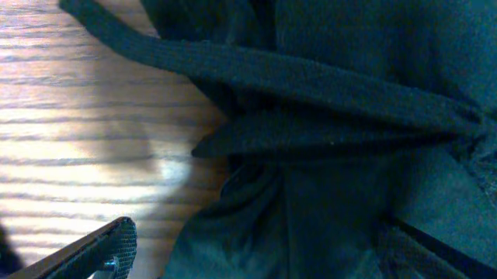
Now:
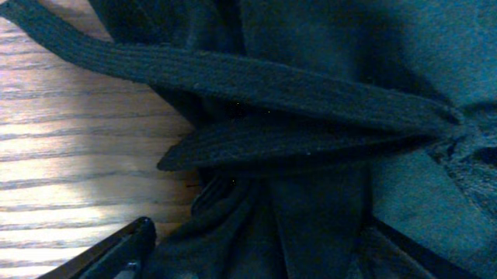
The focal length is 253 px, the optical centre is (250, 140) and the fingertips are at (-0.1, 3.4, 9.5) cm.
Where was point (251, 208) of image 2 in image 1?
[276, 194]
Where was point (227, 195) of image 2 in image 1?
[255, 180]
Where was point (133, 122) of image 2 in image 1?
[173, 112]
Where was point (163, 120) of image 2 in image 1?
[199, 110]
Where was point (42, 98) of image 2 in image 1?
[92, 86]
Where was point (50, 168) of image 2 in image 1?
[96, 149]
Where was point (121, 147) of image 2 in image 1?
[159, 134]
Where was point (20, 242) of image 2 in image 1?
[68, 213]
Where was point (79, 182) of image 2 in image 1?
[120, 163]
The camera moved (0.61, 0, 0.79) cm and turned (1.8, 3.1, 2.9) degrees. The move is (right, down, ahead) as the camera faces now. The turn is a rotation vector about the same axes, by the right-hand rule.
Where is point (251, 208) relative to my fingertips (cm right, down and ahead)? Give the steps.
Match in image 1: (276, 194)
Lens distortion: small
Without the rotation = (276, 194) rotated by (-1.8, -3.1, -2.9) degrees = (265, 201)
Shift in x = 265 − 251 = 14 px
Pixels from centre = 265 − 250 = 15 px
Depth = (focal length × move right − pixels from centre × move ahead) ÷ shift = (253 × 0.61 − 15 × 0.79) ÷ 14 = (154.33 − 11.85) ÷ 14 = 142.48 ÷ 14 = 10.2 cm
Right of the camera = (x − centre x) × depth ÷ focal length = (251 − 250) × 10.2 ÷ 253 = 0.0 cm
Down from the camera = (y − centre y) × depth ÷ focal length = (208 − 140) × 10.2 ÷ 253 = 2.7 cm
Offset = (right, down, depth) − fingertips = (0.0, 2.7, 10.2) − (-0.1, 3.4, 9.5) = (0.1, -0.7, 0.7) cm
Between the fingers? maybe
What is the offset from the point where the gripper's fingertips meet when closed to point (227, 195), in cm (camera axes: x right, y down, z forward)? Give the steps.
Match in image 1: (255, 180)
Lens distortion: small
Without the rotation = (255, 180) rotated by (-1.8, -3.1, -2.9) degrees = (244, 188)
Shift in x = 244 − 227 = 17 px
Pixels from centre = 244 − 250 = -6 px
Depth = (focal length × move right − pixels from centre × move ahead) ÷ shift = (253 × 0.61 − (-6) × 0.79) ÷ 17 = (154.33 − (-4.74)) ÷ 17 = 159.07 ÷ 17 = 9.4 cm
Right of the camera = (x − centre x) × depth ÷ focal length = (227 − 250) × 9.4 ÷ 253 = -0.9 cm
Down from the camera = (y − centre y) × depth ÷ focal length = (195 − 140) × 9.4 ÷ 253 = 2.0 cm
Offset = (right, down, depth) − fingertips = (-0.9, 2.0, 9.4) − (-0.1, 3.4, 9.5) = (-0.8, -1.4, -0.1) cm
Between the fingers? maybe
